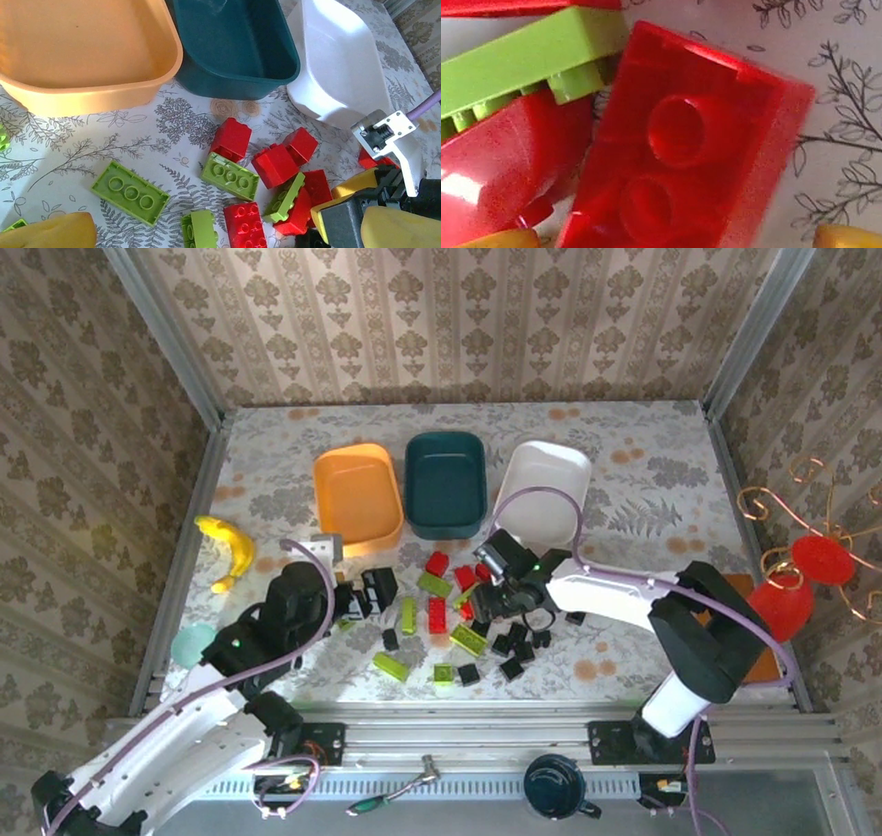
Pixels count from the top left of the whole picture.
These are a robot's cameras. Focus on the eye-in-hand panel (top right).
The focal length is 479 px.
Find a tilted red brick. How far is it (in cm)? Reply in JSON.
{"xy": [668, 241], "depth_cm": 8.3}
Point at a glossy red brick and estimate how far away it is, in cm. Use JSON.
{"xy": [449, 186], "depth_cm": 8.5}
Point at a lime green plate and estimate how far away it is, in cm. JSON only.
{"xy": [449, 100], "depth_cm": 8.2}
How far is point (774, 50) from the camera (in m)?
0.106
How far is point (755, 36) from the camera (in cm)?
10.6
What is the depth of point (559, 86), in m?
0.083
